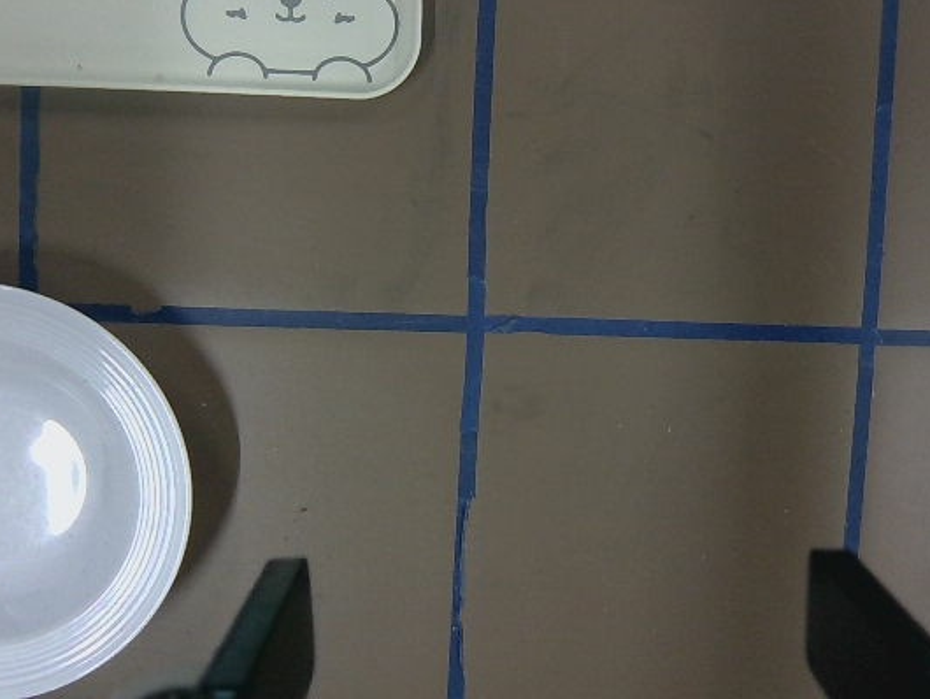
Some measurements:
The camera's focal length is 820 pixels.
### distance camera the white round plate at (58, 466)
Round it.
Approximately 45cm.

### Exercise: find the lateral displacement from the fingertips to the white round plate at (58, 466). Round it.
About 25cm left.

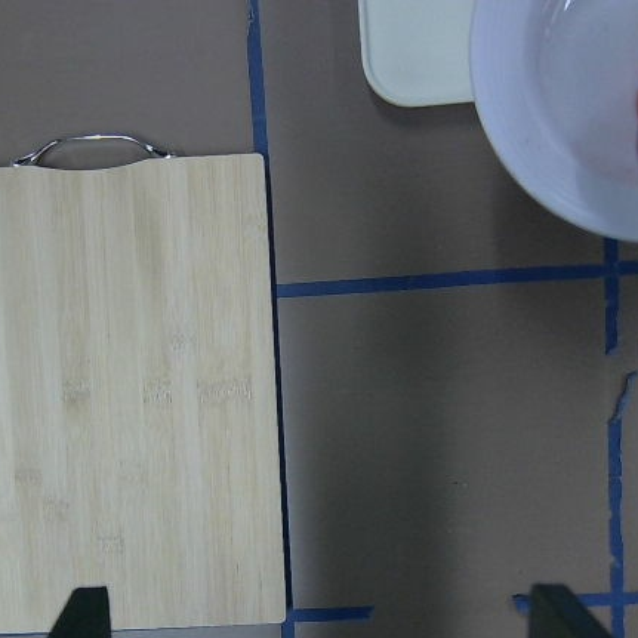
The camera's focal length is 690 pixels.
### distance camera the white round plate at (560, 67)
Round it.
Approximately 39cm.

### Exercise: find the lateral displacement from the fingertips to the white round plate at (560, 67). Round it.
About 16cm right.

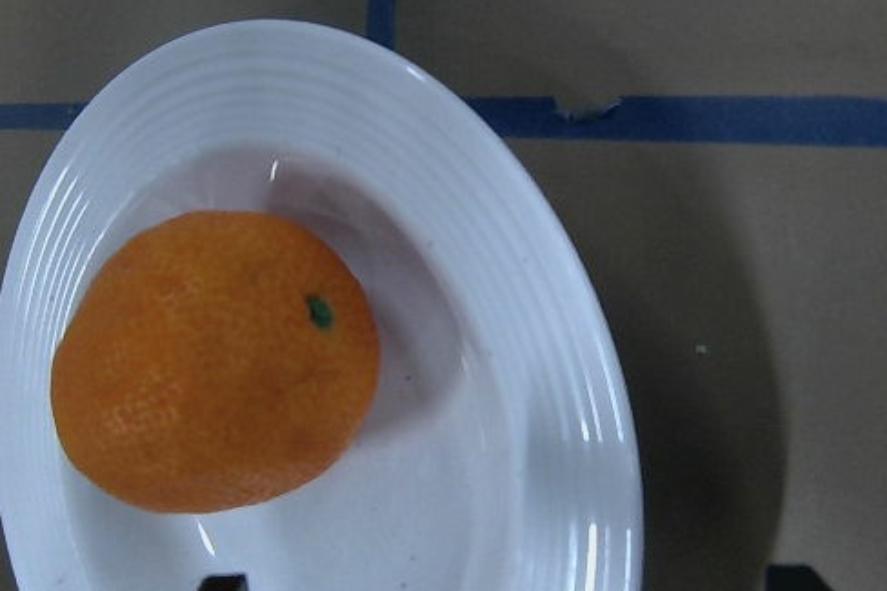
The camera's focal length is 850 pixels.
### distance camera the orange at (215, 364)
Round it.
Approximately 17cm.

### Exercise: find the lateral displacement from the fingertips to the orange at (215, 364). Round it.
About 6cm left.

